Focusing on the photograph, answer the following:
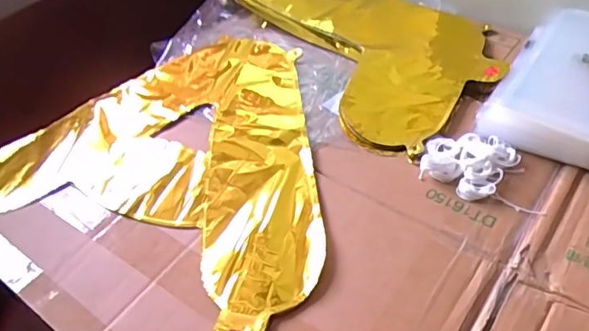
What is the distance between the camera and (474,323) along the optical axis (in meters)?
0.379

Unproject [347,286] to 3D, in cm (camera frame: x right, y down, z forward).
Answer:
(4.2, 9.8, 40.9)

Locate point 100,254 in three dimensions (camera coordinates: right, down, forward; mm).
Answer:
(-177, 82, 471)

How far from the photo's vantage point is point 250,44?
68.3 centimetres

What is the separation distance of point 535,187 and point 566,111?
80 millimetres

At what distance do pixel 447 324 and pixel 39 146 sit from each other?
48.3cm

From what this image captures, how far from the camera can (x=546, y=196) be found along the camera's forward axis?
17.82 inches

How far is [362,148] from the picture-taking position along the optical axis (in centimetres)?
52.1

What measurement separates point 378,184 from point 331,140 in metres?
0.079

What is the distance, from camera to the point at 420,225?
445 mm

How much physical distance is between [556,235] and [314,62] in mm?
342

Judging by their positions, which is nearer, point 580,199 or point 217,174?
point 580,199

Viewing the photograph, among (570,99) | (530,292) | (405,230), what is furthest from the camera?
(570,99)

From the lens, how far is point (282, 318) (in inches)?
15.59

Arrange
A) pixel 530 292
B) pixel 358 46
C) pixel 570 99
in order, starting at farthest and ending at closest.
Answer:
1. pixel 358 46
2. pixel 570 99
3. pixel 530 292

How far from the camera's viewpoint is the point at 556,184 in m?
0.461

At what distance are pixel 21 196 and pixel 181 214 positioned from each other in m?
0.186

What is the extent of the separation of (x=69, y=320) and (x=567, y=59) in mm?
549

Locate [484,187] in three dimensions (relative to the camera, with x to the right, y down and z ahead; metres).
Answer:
(0.171, 0.020, 0.457)

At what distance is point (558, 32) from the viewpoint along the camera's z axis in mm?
580

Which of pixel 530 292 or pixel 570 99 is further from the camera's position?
pixel 570 99

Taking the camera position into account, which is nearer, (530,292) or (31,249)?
(530,292)

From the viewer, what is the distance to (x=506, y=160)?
0.477 m
